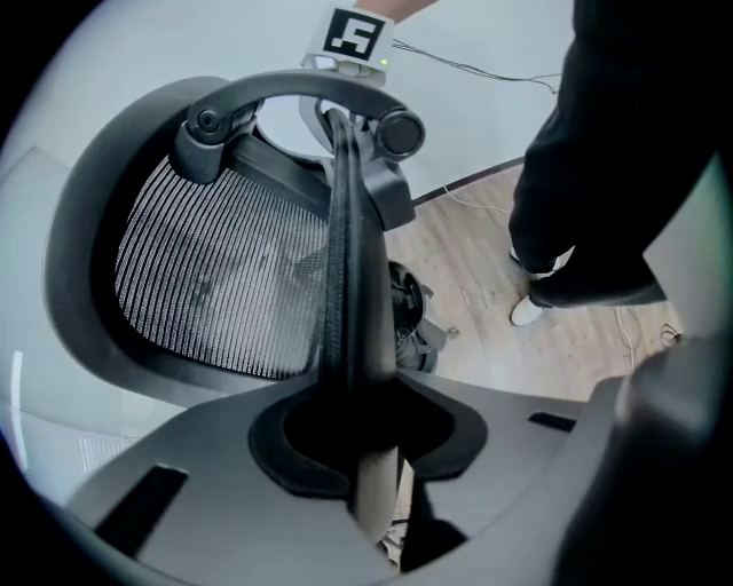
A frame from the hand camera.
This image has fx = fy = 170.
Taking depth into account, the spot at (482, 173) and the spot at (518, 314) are 111cm apart.
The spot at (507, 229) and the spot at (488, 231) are 14cm apart.
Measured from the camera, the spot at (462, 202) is 115cm away.
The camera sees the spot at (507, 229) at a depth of 94cm.
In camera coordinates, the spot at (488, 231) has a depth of 100cm.
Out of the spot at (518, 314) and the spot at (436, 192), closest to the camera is the spot at (518, 314).
